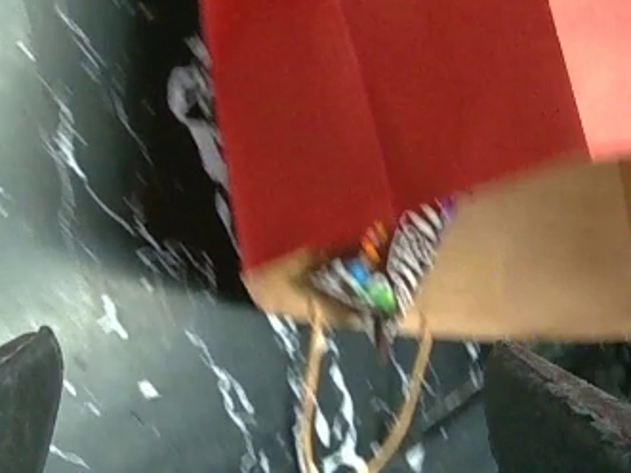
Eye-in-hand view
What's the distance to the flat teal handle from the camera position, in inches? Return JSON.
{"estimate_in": null}

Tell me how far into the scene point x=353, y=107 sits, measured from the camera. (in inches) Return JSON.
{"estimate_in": 8.0}

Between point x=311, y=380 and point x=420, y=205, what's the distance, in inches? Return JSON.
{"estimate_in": 7.5}

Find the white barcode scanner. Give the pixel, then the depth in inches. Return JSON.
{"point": null, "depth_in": null}

